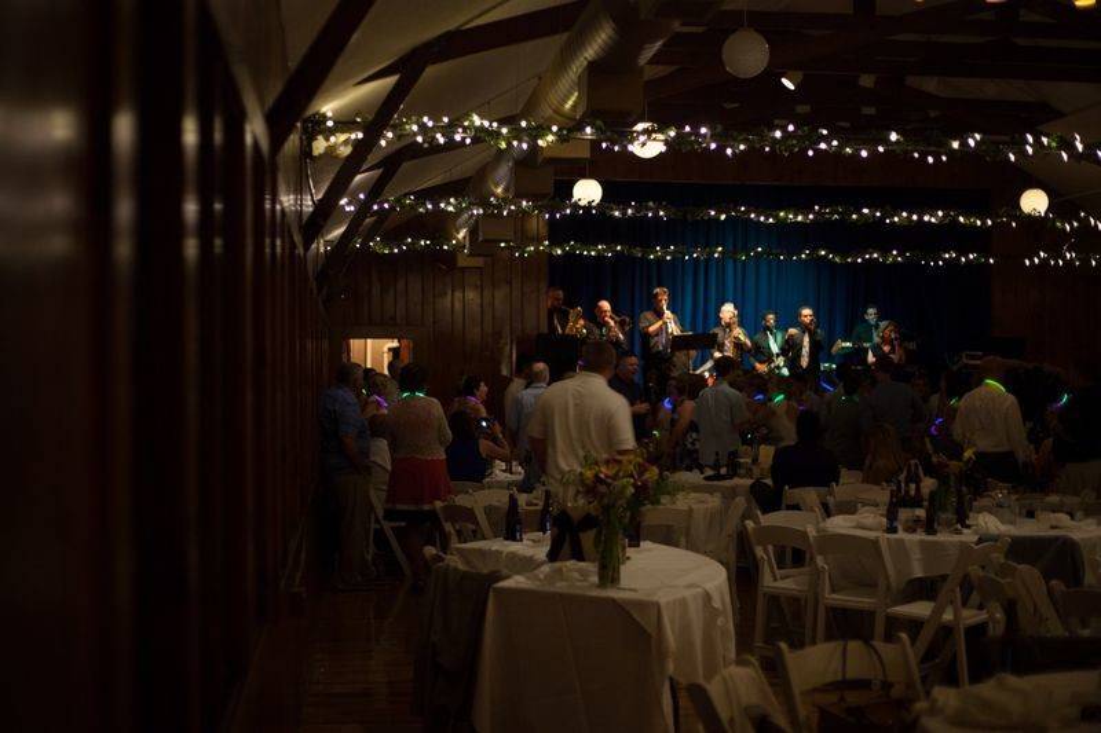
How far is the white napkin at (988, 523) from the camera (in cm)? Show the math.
Edge pixels: (971, 526), (1009, 526)
Real size ~ 20.1 cm
Size in the image = 1009 - 971 = 38 px
Focal length ~ 1420 px
Distance from the camera = focal length * real size / size in the image = 1420 * 20.1 / 38 = 751.1 cm
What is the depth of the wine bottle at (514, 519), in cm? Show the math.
Edge pixels: (514, 490), (513, 541)
Real size ~ 24.2 cm
Size in the image = sqrt((514 - 513)**2 + (541 - 490)**2) = 51 px
Distance from the camera = focal length * real size / size in the image = 1420 * 24.2 / 51 = 673.8 cm
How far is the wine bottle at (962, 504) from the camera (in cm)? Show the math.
Edge pixels: (961, 472), (961, 529)
Real size ~ 30.1 cm
Size in the image = 529 - 472 = 57 px
Distance from the camera = focal length * real size / size in the image = 1420 * 30.1 / 57 = 749.9 cm
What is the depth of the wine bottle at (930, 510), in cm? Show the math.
Edge pixels: (931, 490), (931, 535)
Real size ~ 22.7 cm
Size in the image = 535 - 490 = 45 px
Distance from the camera = focal length * real size / size in the image = 1420 * 22.7 / 45 = 716.3 cm
